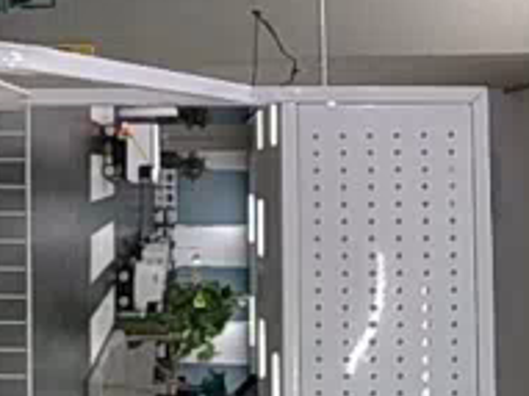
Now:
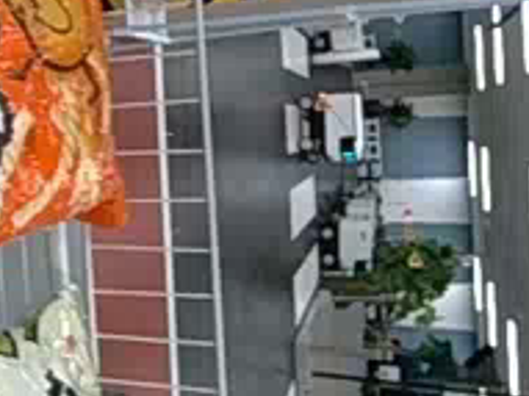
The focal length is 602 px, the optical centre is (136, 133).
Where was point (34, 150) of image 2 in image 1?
out of view
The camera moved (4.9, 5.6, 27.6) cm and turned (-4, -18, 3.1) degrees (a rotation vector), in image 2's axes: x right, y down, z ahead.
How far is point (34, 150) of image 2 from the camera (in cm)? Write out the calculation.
In image 1: out of view, so can't triangulate
Depth by eye ~ 24.1 cm
